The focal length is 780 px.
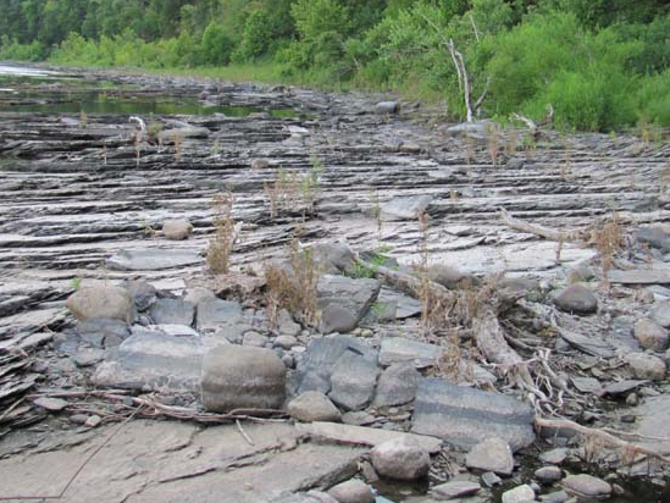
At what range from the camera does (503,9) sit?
903 inches

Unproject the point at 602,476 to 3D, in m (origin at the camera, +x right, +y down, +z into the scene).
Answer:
(1.29, 1.09, 3.79)

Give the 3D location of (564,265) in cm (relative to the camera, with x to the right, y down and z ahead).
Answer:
(200, 12, 678)

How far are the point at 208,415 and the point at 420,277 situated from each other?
2.20 meters

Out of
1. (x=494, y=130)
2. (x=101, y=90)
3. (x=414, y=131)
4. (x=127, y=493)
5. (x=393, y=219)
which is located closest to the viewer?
(x=127, y=493)

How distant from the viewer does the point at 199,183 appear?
10.9 meters

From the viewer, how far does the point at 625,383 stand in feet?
15.1

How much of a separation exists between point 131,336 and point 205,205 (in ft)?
15.6

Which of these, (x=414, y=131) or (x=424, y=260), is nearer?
(x=424, y=260)

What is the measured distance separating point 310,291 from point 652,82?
1376 centimetres

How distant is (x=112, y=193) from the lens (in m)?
9.99

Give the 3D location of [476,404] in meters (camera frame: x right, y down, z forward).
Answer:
(0.75, 0.81, 4.13)

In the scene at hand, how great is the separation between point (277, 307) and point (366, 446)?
5.55ft

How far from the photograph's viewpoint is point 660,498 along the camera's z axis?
362 cm

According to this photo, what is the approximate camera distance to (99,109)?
23712 millimetres

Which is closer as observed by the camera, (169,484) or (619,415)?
(169,484)

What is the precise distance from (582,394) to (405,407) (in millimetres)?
1067

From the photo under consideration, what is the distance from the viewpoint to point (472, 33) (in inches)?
826

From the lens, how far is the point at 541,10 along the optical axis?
22962mm

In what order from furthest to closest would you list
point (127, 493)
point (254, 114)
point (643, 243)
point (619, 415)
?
point (254, 114) > point (643, 243) > point (619, 415) > point (127, 493)

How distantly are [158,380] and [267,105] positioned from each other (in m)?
23.3

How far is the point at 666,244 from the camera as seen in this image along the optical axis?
726cm

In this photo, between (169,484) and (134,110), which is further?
(134,110)
